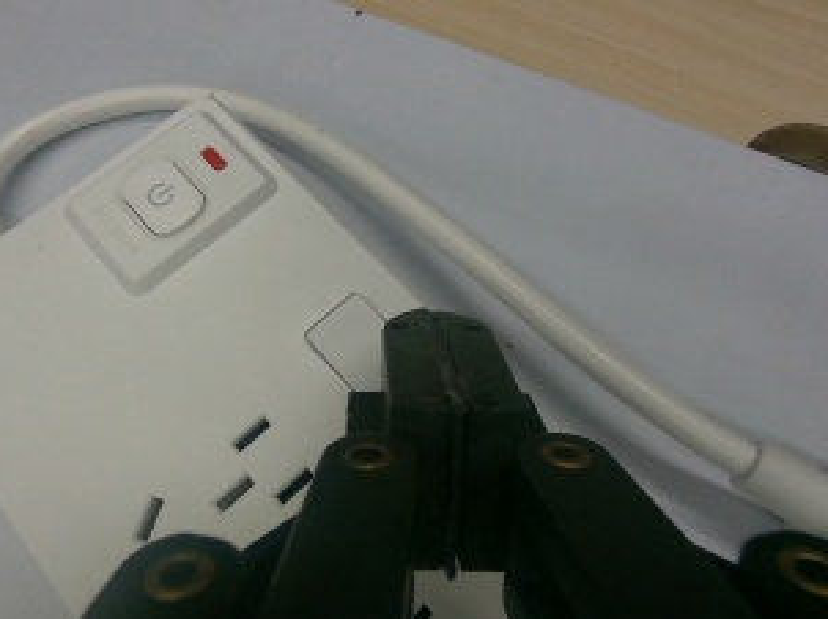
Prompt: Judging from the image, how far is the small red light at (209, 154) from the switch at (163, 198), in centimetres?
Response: 1.4 cm

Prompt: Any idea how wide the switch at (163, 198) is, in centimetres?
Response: 1.3 cm

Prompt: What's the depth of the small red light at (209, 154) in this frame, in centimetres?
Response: 13.0 cm

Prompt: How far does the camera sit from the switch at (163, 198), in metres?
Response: 0.125 m

